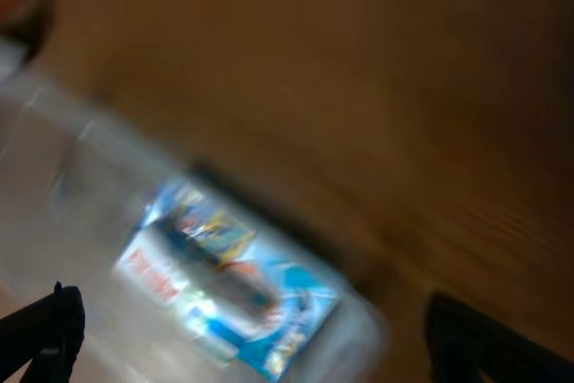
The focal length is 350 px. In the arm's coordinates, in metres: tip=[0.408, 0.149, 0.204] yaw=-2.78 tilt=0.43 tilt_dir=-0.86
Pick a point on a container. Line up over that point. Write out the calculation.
Container: pixel (51, 176)
Spot straight below the gripper: (292, 224)
Error right in the image ~ -0.242 m
Error up in the image ~ 0.041 m
Image right, in the arm's axes = (cos(yaw), sin(yaw)) = (cos(-2.78), sin(-2.78)) = (-0.935, -0.354)
Image up, in the arm's axes = (-sin(yaw), cos(yaw)) = (0.354, -0.935)
Move = error right * image right + error up * image up = -0.242 * (-0.935, -0.354) + 0.041 * (0.354, -0.935) = (0.241, 0.047) m
Goal = tip + move = (0.408, 0.149) + (0.241, 0.047) = (0.649, 0.196) m
Distance to move = sqrt(0.241**2 + 0.047**2) = 0.246 m
Already lined up (within 0.02 m)? 0.246 >= 0.02, so no
